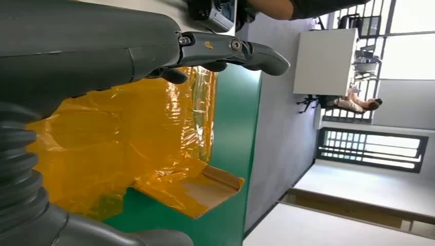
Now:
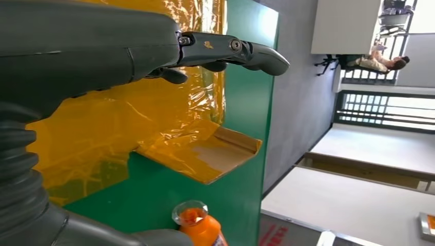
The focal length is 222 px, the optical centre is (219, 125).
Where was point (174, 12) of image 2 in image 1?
hidden
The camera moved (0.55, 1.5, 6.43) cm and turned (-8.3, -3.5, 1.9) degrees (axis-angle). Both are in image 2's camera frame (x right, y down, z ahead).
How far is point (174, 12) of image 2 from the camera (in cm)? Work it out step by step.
Match in image 1: hidden, so can't triangulate
Depth ≈ 37.3 cm
